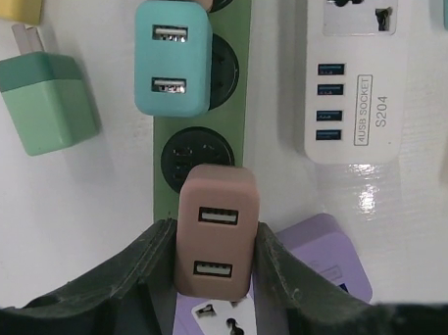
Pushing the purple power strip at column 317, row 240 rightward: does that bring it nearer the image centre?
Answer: no
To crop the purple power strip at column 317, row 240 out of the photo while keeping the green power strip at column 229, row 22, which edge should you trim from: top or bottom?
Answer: bottom
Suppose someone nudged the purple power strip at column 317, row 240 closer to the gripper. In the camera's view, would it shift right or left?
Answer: left
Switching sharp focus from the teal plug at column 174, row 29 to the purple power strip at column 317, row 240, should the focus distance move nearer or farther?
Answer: farther
